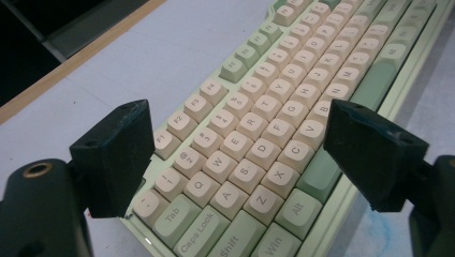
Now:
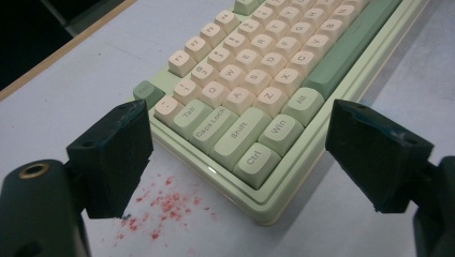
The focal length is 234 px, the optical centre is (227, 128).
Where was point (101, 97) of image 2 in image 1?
hidden
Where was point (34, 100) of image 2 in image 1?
out of view
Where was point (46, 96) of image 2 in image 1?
[12, 154]
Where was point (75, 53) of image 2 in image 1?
[48, 98]
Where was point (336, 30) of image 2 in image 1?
hidden
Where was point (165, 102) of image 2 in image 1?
[145, 199]
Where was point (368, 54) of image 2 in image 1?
hidden
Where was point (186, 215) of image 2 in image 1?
out of view
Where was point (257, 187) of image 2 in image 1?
out of view
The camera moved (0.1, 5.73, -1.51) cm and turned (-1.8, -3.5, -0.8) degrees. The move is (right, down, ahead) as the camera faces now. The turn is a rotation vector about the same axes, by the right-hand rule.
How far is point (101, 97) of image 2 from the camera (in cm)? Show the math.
Match in image 1: hidden, so can't triangulate
Estimated depth ≈ 25.5 cm
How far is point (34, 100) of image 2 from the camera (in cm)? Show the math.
Match in image 1: out of view, so can't triangulate
Estimated depth ≈ 29.6 cm
